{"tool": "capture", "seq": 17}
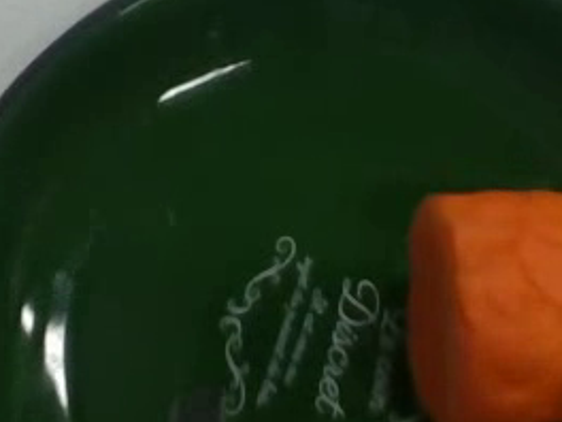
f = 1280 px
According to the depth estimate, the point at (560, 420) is 31 centimetres from the camera.
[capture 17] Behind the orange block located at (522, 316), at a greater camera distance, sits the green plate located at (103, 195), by 7 centimetres.
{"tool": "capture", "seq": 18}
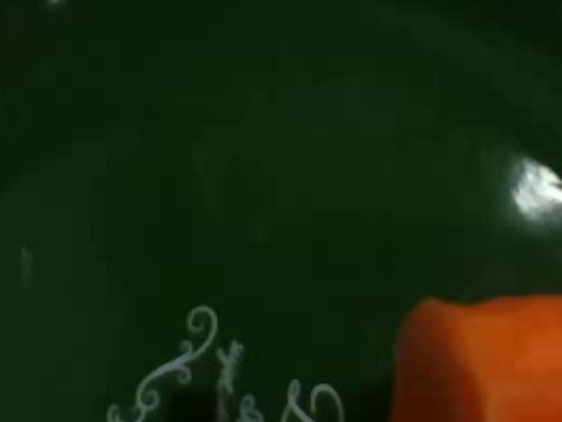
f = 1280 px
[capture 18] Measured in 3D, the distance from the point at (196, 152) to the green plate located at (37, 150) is 3 centimetres.
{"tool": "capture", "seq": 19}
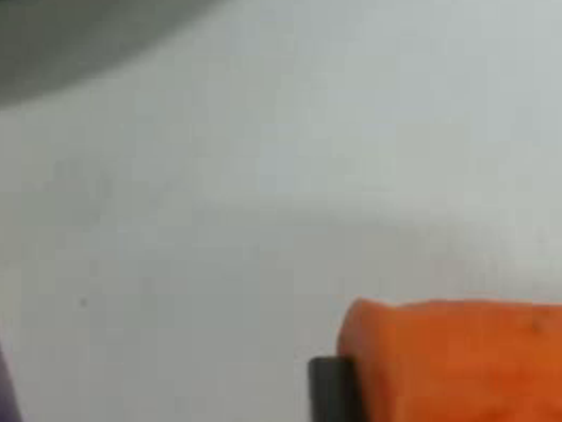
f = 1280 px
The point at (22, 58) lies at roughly 26 centimetres from the camera.
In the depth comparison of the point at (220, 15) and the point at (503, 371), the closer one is the point at (503, 371).
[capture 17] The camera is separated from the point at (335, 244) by 36 centimetres.
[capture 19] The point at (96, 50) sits 26 centimetres from the camera.
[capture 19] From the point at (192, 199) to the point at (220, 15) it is 4 centimetres.
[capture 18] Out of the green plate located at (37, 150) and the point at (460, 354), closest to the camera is the point at (460, 354).
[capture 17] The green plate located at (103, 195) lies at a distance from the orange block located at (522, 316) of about 13 centimetres.
